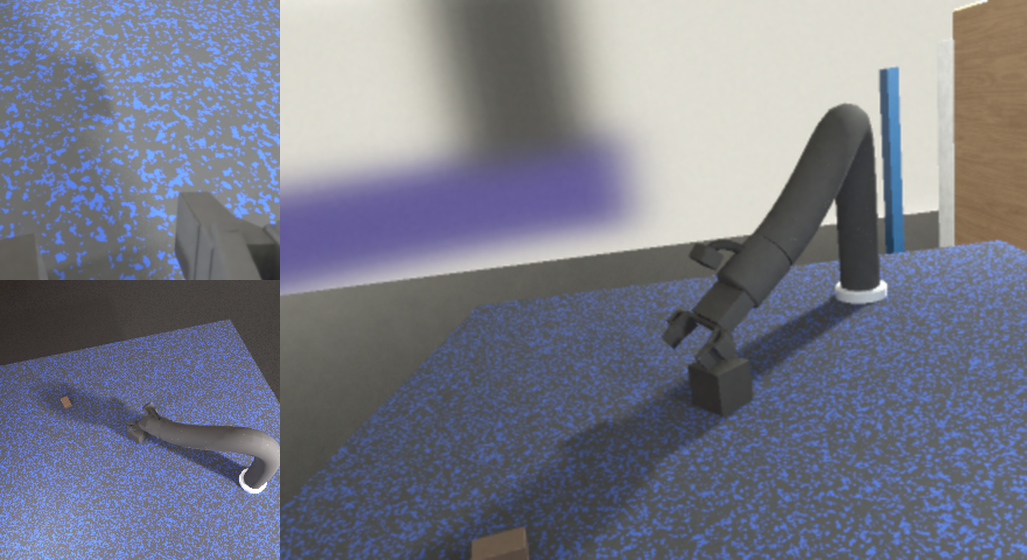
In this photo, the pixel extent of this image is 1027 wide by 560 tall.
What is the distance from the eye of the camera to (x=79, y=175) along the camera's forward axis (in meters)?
0.205

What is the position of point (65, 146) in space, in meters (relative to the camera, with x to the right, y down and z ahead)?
(-0.051, 0.004, 0.217)

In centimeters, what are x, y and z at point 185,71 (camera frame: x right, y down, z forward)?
(3.8, -5.9, 28.2)

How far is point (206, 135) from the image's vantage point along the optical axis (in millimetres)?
240

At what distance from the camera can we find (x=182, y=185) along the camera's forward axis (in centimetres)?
21.1

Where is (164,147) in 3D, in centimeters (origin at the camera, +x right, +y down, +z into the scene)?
(1.6, 0.5, 22.8)

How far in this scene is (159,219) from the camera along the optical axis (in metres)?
0.195

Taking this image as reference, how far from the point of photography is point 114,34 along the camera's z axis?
304 millimetres

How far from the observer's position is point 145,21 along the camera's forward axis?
32.4 cm

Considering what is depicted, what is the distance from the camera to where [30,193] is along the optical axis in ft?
0.630

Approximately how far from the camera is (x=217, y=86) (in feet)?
0.900

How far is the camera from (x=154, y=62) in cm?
28.5
